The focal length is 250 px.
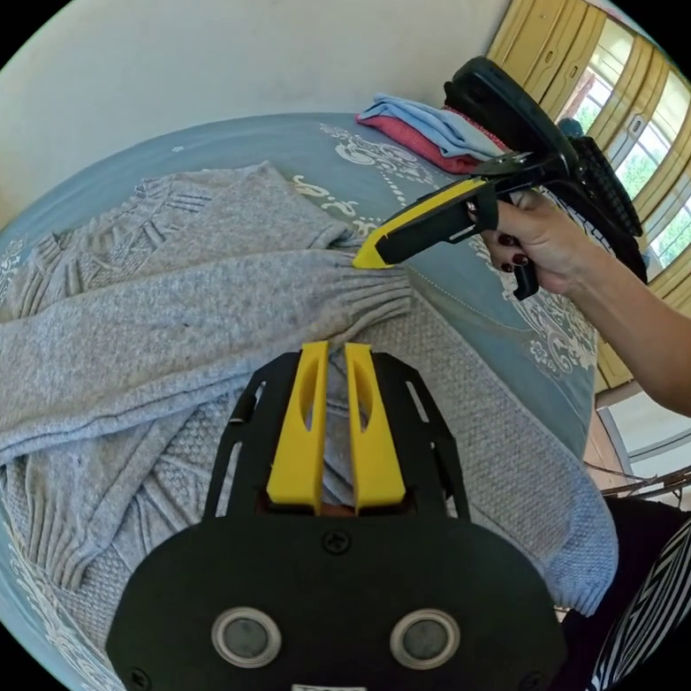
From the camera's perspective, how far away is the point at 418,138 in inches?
16.00

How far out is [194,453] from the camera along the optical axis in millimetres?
113

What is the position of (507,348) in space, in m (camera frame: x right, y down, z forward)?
(0.177, 0.002, 0.239)

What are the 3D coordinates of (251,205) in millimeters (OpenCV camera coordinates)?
(-101, -154, 234)

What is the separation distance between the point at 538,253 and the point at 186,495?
0.866ft

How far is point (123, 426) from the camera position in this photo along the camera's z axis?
0.107 m

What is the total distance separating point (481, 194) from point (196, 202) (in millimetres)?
282

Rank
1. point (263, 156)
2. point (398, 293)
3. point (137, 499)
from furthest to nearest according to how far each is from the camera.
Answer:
point (263, 156) > point (398, 293) > point (137, 499)

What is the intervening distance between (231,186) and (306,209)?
0.101 m

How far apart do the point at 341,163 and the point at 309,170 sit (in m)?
0.070

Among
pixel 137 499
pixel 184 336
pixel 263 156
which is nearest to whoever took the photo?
pixel 137 499

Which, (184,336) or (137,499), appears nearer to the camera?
(137,499)

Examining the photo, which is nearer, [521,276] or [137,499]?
[137,499]

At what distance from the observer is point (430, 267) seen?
264mm

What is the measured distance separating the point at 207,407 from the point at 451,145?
22.52 inches

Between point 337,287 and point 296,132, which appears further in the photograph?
point 296,132

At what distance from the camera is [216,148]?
292 millimetres

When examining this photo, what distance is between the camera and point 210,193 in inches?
9.18

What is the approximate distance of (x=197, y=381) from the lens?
0.137m

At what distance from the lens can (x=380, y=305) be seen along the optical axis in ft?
0.661

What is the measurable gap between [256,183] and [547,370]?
1.379ft

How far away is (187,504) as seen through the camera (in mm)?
97

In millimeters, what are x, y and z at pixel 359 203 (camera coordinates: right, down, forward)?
(19, -184, 293)
